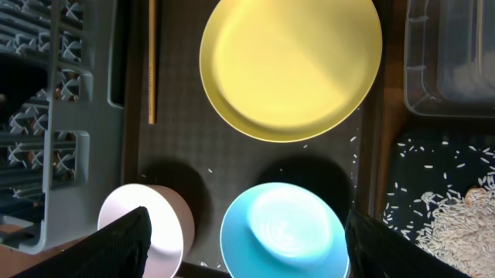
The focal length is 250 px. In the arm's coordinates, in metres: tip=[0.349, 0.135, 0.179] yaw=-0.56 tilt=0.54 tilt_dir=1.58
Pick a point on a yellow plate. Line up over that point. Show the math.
Yellow plate: at (291, 50)
Spot straight below the gripper: (299, 173)
Error right in the image ≈ -0.008 m
Error up in the image ≈ 0.133 m
Image right, in the arm's axes = (cos(yaw), sin(yaw)) = (cos(-0.56), sin(-0.56)) = (0.847, -0.531)
Image up, in the arm's axes = (-sin(yaw), cos(yaw)) = (0.531, 0.847)
Move = error right × image right + error up × image up = -0.008 × (0.847, -0.531) + 0.133 × (0.531, 0.847) = (0.064, 0.117) m
Target = tip + move = (0.349, 0.135) + (0.064, 0.117) = (0.413, 0.252) m
Distance to move = √(0.064² + 0.117²) = 0.133 m
Lined up already (within 0.02 m)? 0.133 ≥ 0.02, so no
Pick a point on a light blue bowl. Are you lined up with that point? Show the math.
Light blue bowl: at (282, 235)
Spot straight below the gripper: (299, 173)
Error right in the image ≈ -0.019 m
Error up in the image ≈ -0.068 m
Image right, in the arm's axes = (cos(yaw), sin(yaw)) = (cos(-0.56), sin(-0.56)) = (0.847, -0.531)
Image up, in the arm's axes = (-sin(yaw), cos(yaw)) = (0.531, 0.847)
Move = error right × image right + error up × image up = -0.019 × (0.847, -0.531) + (-0.068) × (0.531, 0.847) = (-0.052, -0.048) m
Target = tip + move = (0.349, 0.135) + (-0.052, -0.048) = (0.297, 0.087) m
Distance to move = √((-0.052)² + (-0.048)²) = 0.071 m
Lined up (within 0.02 m)? 0.071 ≥ 0.02, so no
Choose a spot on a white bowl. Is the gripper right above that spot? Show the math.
White bowl: at (128, 198)
Spot straight below the gripper: (299, 173)
Error right in the image ≈ -0.200 m
Error up in the image ≈ -0.033 m
Image right, in the arm's axes = (cos(yaw), sin(yaw)) = (cos(-0.56), sin(-0.56)) = (0.847, -0.531)
Image up, in the arm's axes = (-sin(yaw), cos(yaw)) = (0.531, 0.847)
Move = error right × image right + error up × image up = -0.200 × (0.847, -0.531) + (-0.033) × (0.531, 0.847) = (-0.187, 0.078) m
Target = tip + move = (0.349, 0.135) + (-0.187, 0.078) = (0.162, 0.213) m
Distance to move = √((-0.187)² + 0.078²) = 0.203 m
Lined up (within 0.02 m)? 0.203 ≥ 0.02, so no
